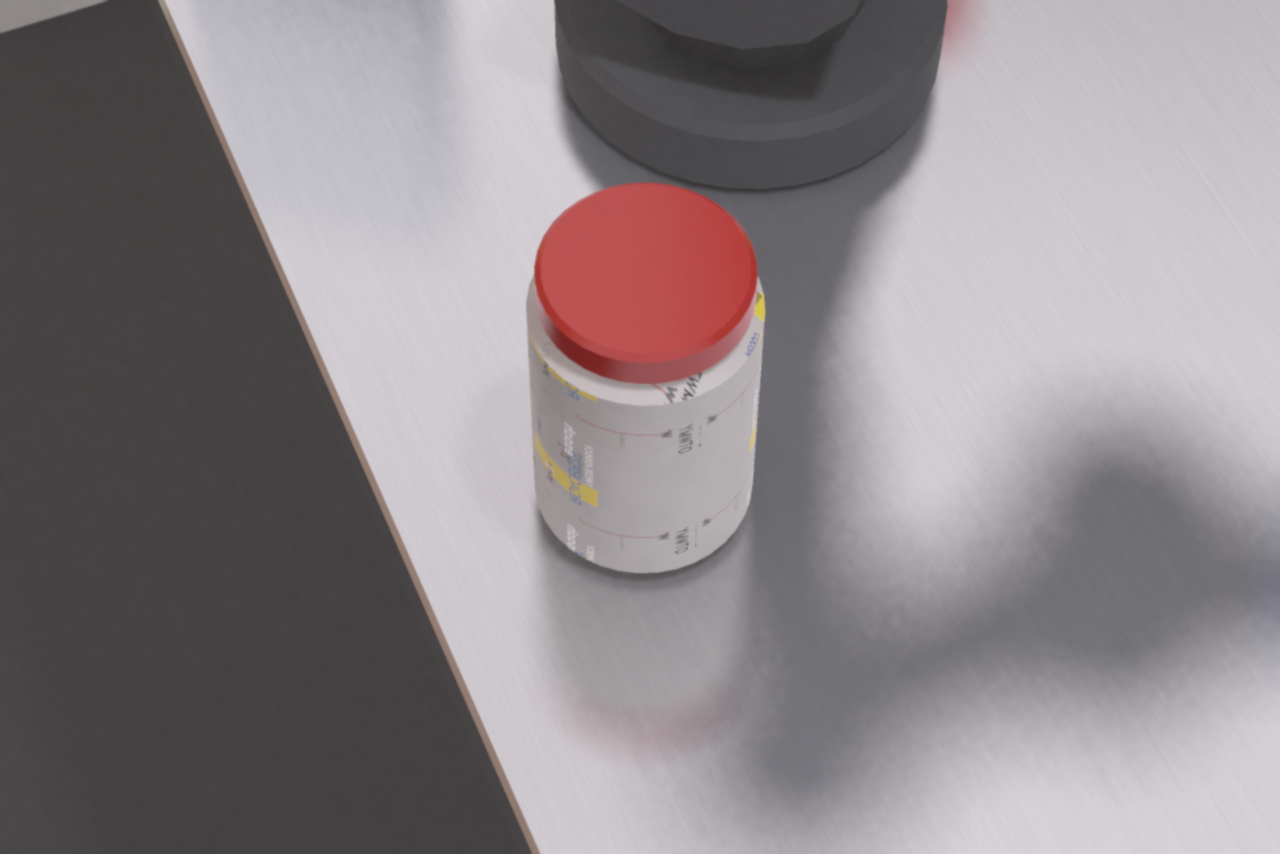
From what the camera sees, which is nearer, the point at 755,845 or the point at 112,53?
the point at 755,845

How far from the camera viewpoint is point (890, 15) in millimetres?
1006

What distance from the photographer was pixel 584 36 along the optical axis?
0.999 metres

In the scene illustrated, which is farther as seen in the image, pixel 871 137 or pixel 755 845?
pixel 871 137

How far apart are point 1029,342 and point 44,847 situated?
0.879m

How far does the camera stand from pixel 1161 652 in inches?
35.59

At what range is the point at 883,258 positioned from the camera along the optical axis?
990 mm

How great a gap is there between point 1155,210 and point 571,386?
272mm

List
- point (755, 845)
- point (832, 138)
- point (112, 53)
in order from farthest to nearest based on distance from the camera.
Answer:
point (112, 53), point (832, 138), point (755, 845)

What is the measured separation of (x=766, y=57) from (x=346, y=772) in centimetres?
79.8

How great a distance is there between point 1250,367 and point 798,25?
0.196 metres

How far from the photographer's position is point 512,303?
978mm

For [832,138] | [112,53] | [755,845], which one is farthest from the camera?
[112,53]

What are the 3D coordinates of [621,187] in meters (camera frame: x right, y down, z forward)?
(-0.006, -0.072, 0.849)

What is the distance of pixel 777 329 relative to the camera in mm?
973

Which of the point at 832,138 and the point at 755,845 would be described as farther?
the point at 832,138

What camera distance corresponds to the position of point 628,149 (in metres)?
1.007

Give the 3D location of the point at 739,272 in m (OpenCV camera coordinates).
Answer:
(0.029, -0.046, 0.832)

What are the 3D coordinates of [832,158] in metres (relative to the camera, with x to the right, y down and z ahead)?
(0.068, -0.095, 0.996)

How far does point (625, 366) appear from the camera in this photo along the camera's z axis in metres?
0.819

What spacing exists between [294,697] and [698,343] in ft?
3.067

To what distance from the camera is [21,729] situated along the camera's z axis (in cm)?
169.3

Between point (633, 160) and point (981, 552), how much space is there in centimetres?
20.0
